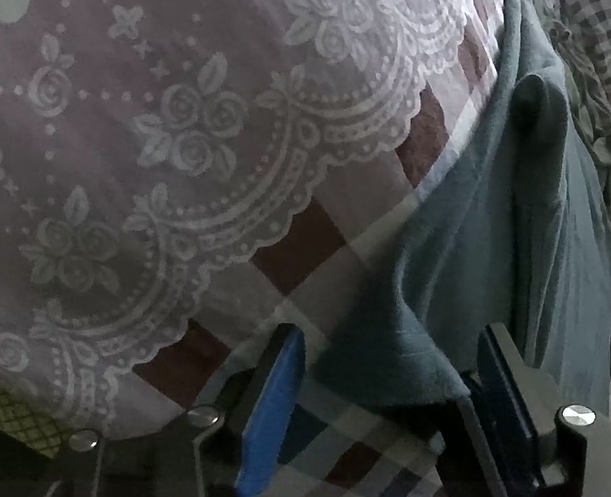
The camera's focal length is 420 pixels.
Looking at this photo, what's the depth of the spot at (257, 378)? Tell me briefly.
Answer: About 0.096 m.
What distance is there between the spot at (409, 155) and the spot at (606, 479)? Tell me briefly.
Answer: Around 0.100 m.
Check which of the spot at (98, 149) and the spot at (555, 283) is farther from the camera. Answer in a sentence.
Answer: It's the spot at (555, 283).
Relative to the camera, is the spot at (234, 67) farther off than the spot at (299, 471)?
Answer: No
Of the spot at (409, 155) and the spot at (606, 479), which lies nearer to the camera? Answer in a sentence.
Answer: It's the spot at (606, 479).
